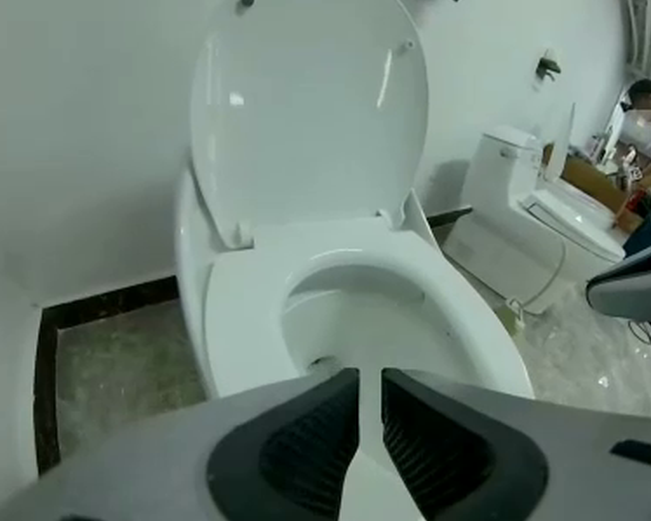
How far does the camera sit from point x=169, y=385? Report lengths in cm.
58.4 centimeters
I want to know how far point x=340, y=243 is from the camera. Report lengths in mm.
394 millimeters
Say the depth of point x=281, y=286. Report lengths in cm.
32.0 centimeters
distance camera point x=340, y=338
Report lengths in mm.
509 millimeters
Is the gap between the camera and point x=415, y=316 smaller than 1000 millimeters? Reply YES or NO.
YES
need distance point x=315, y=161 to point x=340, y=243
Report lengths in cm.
12.8 centimeters
